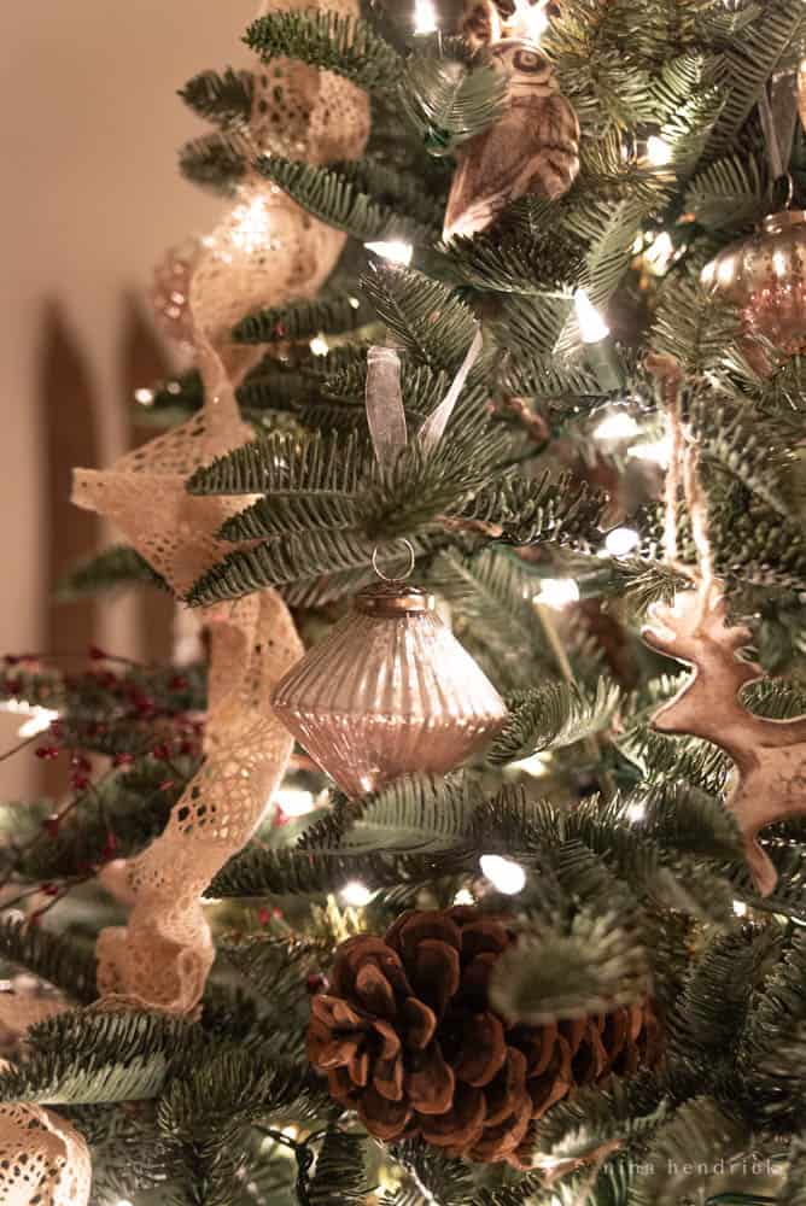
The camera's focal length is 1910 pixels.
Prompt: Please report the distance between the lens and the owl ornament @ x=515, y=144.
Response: 66.1 centimeters

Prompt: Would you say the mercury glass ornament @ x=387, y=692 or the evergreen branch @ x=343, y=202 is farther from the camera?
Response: the evergreen branch

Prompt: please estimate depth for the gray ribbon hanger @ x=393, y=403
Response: 61.0 centimeters

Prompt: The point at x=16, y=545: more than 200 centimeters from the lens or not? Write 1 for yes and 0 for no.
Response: 0

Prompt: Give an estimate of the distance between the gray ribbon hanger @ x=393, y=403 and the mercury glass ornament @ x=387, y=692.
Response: 9.3 centimeters

